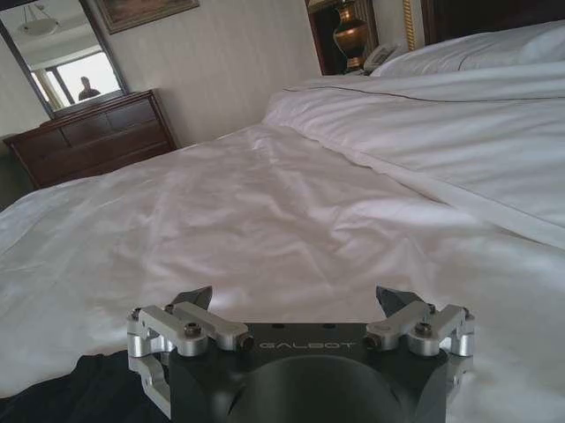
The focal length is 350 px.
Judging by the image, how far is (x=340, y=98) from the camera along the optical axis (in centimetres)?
92.5

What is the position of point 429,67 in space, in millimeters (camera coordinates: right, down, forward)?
(557, -546, 1264)

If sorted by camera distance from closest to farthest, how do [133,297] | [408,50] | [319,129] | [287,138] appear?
[133,297], [319,129], [287,138], [408,50]

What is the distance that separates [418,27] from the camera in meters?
1.851

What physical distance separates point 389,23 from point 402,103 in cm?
173.4

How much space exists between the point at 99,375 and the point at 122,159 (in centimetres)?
274.0

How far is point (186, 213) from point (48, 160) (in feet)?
8.479

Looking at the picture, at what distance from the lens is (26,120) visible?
296.1 cm

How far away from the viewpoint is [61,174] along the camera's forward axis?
2.752 m

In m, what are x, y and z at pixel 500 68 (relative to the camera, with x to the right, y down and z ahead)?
(0.411, -0.272, 0.631)

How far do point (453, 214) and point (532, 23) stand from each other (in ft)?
4.404

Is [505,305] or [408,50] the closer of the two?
[505,305]

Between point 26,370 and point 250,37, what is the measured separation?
328.0cm

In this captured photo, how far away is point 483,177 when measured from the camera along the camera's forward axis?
16.76 inches

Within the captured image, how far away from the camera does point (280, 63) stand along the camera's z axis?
10.818 ft

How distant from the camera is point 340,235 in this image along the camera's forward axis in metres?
0.497

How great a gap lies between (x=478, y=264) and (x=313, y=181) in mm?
367

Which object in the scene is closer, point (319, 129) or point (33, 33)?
point (319, 129)

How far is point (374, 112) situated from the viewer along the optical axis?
72.0 centimetres

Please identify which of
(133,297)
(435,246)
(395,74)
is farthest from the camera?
(395,74)

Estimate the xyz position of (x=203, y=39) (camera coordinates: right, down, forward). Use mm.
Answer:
(-667, -1578, 3074)

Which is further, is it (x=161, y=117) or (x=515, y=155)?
(x=161, y=117)

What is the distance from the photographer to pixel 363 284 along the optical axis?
15.50 inches
